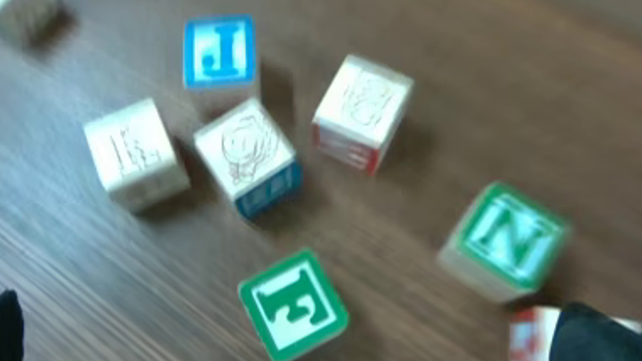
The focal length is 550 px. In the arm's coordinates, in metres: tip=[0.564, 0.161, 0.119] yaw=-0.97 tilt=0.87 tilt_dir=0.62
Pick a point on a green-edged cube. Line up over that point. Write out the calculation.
Green-edged cube: at (295, 307)
Where the gripper would land: (292, 358)
Offset right in the image ≈ 0.001 m
Offset up in the image ≈ 0.016 m
Image right, in the arm's axes = (cos(yaw), sin(yaw)) = (cos(-0.97), sin(-0.97)) = (0.565, -0.825)
Image up, in the arm's axes = (-sin(yaw), cos(yaw)) = (0.825, 0.565)
Move = offset right × image right + offset up × image up = 0.001 × (0.565, -0.825) + 0.016 × (0.825, 0.565) = (0.014, 0.008) m
New position = tip + move = (0.564, 0.161) + (0.014, 0.008) = (0.578, 0.169) m
Distance to move = √(0.014² + 0.008²) = 0.016 m
Lined up before moving (within 0.02 m)? 0.016 < 0.02, so yes
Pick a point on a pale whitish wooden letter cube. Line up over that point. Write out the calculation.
Pale whitish wooden letter cube: at (141, 172)
Where the gripper would land: (292, 358)
Offset right in the image ≈ -0.059 m
Offset up in the image ≈ 0.067 m
Image right, in the arm's axes = (cos(yaw), sin(yaw)) = (cos(-0.97), sin(-0.97)) = (0.565, -0.825)
Image up, in the arm's axes = (-sin(yaw), cos(yaw)) = (0.825, 0.565)
Move = offset right × image right + offset up × image up = -0.059 × (0.565, -0.825) + 0.067 × (0.825, 0.565) = (0.022, 0.087) m
New position = tip + move = (0.564, 0.161) + (0.022, 0.087) = (0.586, 0.248) m
Distance to move = √(0.022² + 0.087²) = 0.090 m
Lined up before moving (within 0.02 m)? 0.090 ≥ 0.02, so no
